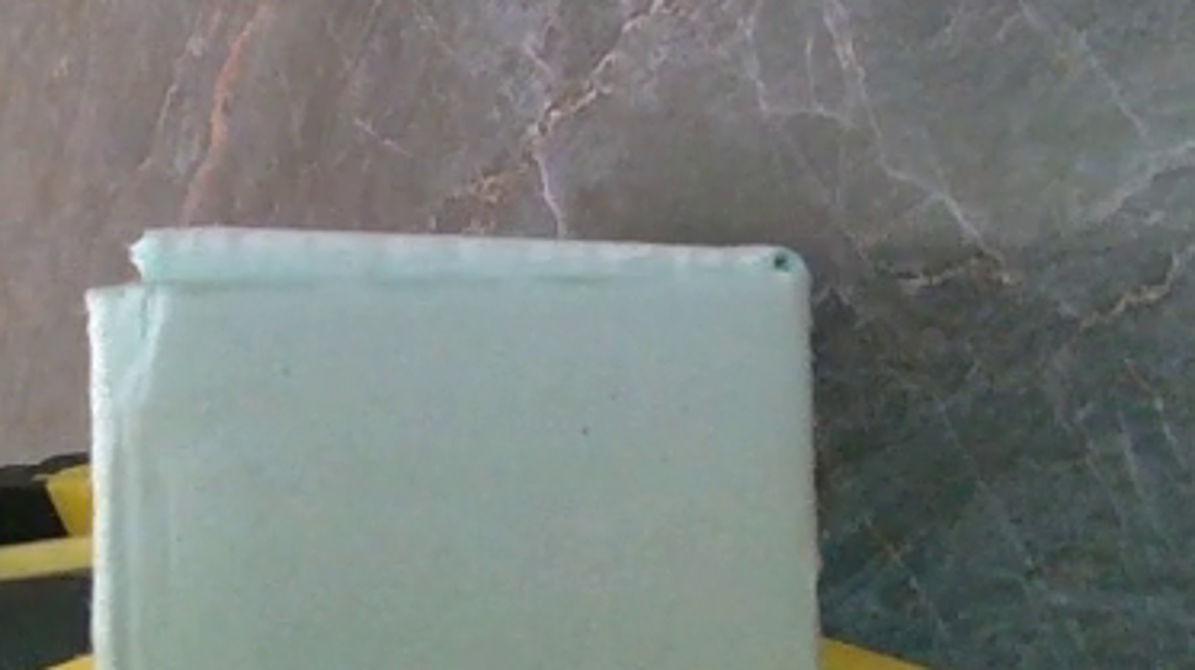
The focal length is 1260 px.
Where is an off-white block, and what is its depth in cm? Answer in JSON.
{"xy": [453, 508], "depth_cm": 7.1}
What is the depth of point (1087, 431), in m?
0.14
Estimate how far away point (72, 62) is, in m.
0.49
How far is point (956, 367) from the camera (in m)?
0.15
